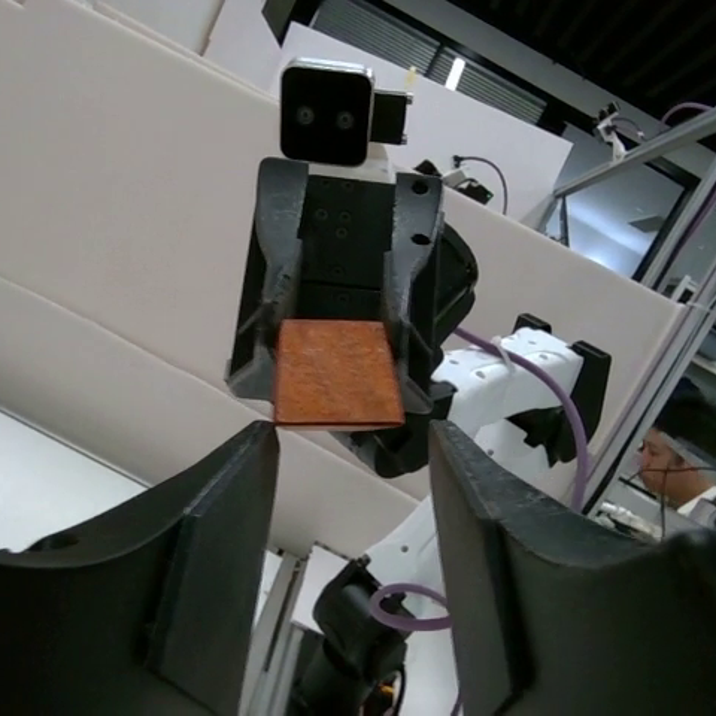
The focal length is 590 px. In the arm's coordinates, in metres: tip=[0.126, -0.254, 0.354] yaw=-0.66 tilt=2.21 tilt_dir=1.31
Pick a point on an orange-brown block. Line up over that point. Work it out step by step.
Orange-brown block: pixel (336, 381)
Where the gripper would land: (349, 429)
Gap right in the picture ≈ -0.009 m
Gap up in the picture ≈ -0.011 m, after correcting for the viewing angle (in raw pixels, the point is above the landing spot)
Picture right, in the arm's axes = (cos(yaw), sin(yaw)) = (cos(-0.66), sin(-0.66)) = (0.790, -0.613)
Picture up, in the arm's axes = (-sin(yaw), cos(yaw)) = (0.613, 0.790)
Move = gap right · picture right + gap up · picture up = -0.009 · (0.790, -0.613) + (-0.011) · (0.613, 0.790) = (-0.014, -0.003) m
New position = tip + move = (0.126, -0.254) + (-0.014, -0.003) = (0.112, -0.257) m
Distance to move = √((-0.014)² + (-0.003)²) = 0.014 m
Lined up before moving (within 0.02 m)? 0.014 < 0.02, so yes
